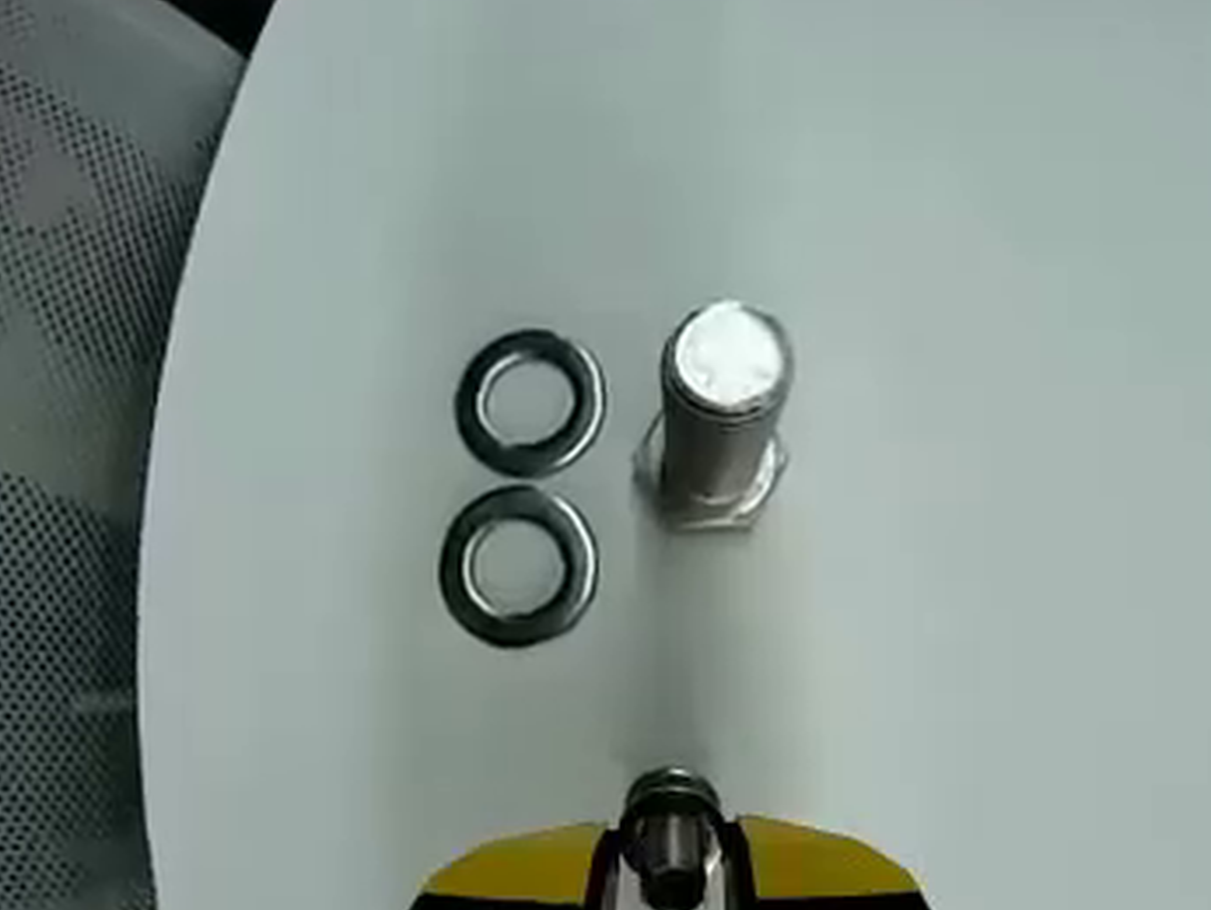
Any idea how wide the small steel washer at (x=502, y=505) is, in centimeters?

3.6 cm

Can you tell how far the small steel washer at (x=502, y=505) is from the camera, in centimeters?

16.5 cm

